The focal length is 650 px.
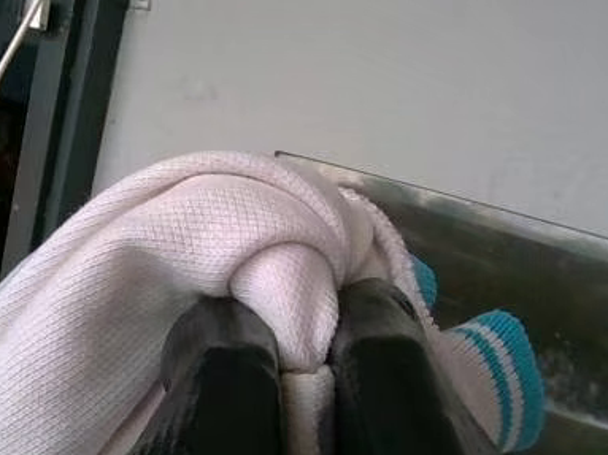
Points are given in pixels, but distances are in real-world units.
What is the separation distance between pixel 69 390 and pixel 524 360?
0.248 feet

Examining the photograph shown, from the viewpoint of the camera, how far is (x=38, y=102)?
0.767 m

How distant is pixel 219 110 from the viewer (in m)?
0.738

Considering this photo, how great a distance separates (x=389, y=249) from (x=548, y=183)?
559mm

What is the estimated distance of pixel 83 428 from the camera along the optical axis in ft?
0.270

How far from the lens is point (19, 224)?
2.608 feet

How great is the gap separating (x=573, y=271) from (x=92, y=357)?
459mm

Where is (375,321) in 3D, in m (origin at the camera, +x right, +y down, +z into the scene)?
(0.008, 0.011, 0.078)

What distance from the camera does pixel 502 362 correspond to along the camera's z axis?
0.114 meters

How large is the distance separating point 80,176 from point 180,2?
0.784ft

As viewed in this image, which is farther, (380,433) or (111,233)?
(111,233)

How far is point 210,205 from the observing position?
0.085 metres

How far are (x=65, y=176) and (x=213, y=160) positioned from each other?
0.727 meters

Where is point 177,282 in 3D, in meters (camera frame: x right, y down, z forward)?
(-0.017, 0.007, 0.086)

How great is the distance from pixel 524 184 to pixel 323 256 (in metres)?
0.580

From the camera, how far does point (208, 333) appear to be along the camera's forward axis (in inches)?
2.92

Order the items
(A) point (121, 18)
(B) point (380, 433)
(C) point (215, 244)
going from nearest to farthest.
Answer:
(B) point (380, 433), (C) point (215, 244), (A) point (121, 18)

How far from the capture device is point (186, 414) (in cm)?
6.2

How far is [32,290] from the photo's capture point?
0.090m

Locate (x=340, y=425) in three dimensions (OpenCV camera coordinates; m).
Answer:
(0.004, 0.022, 0.070)

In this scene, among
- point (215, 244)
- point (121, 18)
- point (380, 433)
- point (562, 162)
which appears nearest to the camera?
point (380, 433)

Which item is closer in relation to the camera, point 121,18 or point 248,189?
point 248,189

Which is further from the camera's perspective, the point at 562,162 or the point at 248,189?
the point at 562,162
